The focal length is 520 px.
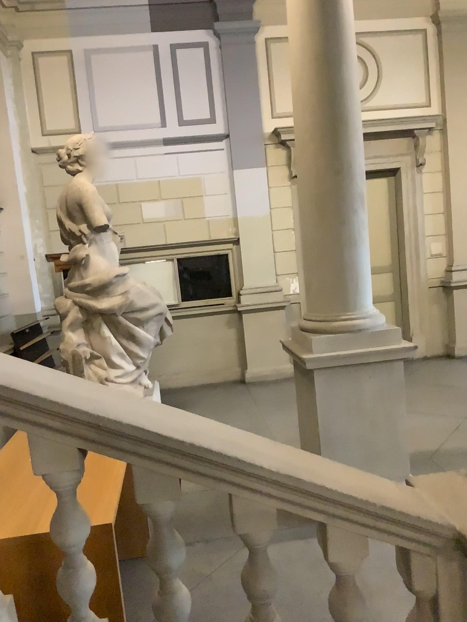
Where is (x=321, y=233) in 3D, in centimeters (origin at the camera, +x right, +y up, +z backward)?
(68, 59, -405)

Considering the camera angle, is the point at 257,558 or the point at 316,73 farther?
the point at 316,73

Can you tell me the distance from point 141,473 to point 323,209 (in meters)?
2.99

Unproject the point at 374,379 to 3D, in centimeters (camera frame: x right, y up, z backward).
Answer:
(110, -55, -406)

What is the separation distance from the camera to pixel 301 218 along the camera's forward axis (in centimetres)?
404

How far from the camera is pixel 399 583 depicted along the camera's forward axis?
8.88 ft

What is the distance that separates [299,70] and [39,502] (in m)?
3.39

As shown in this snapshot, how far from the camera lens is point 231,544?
3801mm

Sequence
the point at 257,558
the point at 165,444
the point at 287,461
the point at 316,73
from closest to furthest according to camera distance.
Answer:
the point at 165,444 < the point at 287,461 < the point at 257,558 < the point at 316,73

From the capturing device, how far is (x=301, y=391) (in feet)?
13.1

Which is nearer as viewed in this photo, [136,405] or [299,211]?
[136,405]

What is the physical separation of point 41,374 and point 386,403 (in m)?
3.20

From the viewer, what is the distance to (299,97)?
154 inches

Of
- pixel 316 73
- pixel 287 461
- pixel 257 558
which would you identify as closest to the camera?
pixel 287 461

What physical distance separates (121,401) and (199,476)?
31 centimetres

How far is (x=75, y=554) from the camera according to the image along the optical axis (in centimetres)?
149

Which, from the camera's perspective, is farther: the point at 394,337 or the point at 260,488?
the point at 394,337

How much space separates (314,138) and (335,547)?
311cm

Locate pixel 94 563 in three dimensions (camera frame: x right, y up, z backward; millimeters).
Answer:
(-562, -1026, -2084)

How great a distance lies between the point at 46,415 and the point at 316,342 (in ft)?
9.24

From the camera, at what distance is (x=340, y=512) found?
1.53 m

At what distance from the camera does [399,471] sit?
4176 millimetres

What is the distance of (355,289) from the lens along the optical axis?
4.06 m
